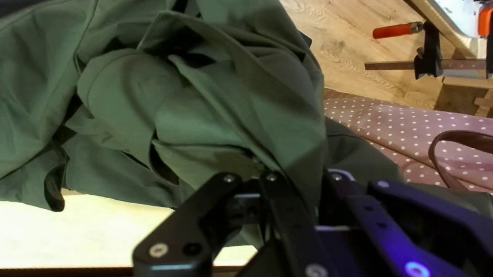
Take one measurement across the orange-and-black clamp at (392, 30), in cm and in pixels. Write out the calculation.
True size ≈ 9.1 cm
Endpoints: (373, 34), (422, 26)
Size in the image = √((422 − 373)² + (34 − 26)²) = 50 px
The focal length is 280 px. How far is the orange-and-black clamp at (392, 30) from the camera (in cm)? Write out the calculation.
Depth = focal length × true size ÷ size in the image = 280 × 9.1 ÷ 50 = 51.0 cm
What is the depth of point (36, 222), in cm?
48.6
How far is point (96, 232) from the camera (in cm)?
53.5
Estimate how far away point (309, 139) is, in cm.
13.2
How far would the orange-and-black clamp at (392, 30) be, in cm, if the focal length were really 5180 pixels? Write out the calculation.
Depth = focal length × true size ÷ size in the image = 5180 × 9.1 ÷ 50 = 942.8 cm
